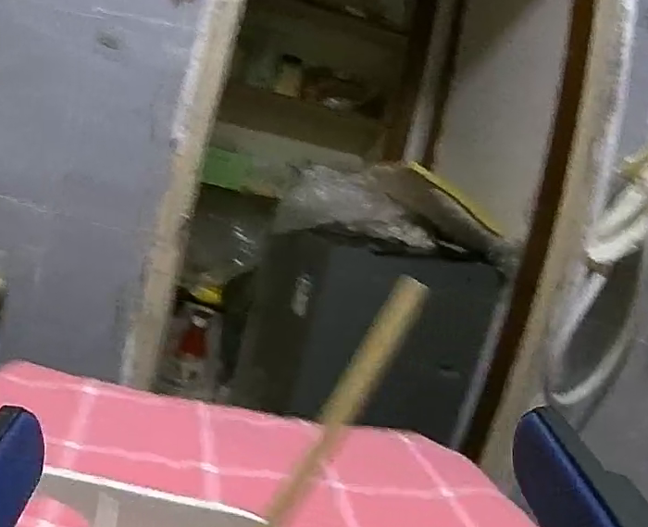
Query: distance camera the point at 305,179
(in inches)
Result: 57.1
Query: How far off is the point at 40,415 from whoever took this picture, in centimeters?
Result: 40.5
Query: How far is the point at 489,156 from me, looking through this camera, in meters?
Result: 1.646
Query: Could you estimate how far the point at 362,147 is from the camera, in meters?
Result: 2.205
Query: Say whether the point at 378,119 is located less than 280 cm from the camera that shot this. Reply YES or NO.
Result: YES.
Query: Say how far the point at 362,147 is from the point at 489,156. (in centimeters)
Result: 67.2
